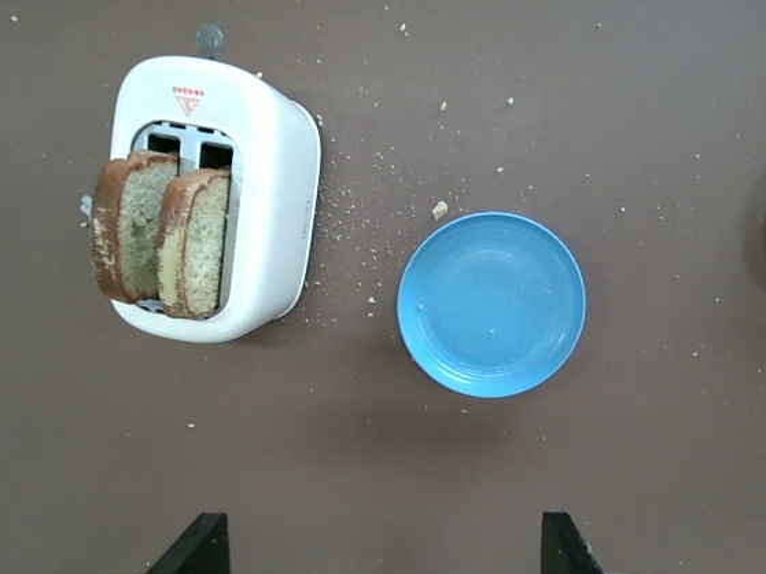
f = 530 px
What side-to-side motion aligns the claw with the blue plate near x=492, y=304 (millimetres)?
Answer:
Right by 86 millimetres
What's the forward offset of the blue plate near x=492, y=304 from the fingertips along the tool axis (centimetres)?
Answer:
42.0 centimetres
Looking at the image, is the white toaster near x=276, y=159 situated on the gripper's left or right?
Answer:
Left
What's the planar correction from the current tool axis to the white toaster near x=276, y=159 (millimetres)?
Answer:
Left by 104 millimetres, up by 168 millimetres
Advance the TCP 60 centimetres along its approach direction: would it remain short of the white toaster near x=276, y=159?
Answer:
No
